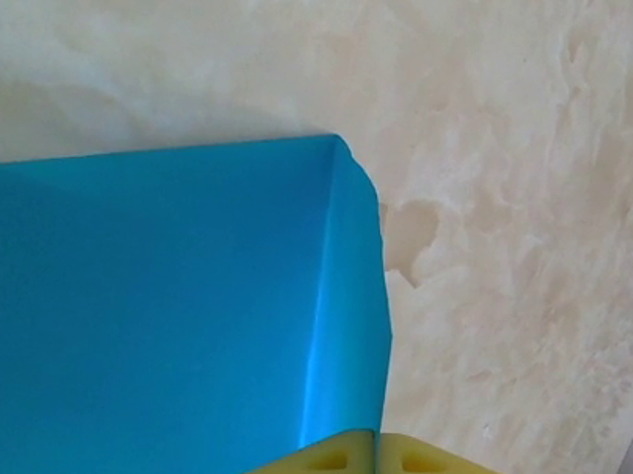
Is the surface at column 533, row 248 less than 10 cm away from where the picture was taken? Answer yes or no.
no
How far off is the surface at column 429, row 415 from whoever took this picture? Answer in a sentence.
The photo places the surface at column 429, row 415 at a depth of 25.0 cm.
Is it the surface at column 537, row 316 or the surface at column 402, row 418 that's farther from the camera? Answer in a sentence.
From the camera's viewpoint, the farther of the surface at column 537, row 316 and the surface at column 402, row 418 is the surface at column 537, row 316.
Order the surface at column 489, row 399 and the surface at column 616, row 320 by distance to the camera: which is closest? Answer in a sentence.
Of the surface at column 489, row 399 and the surface at column 616, row 320, nearest the camera position is the surface at column 489, row 399.
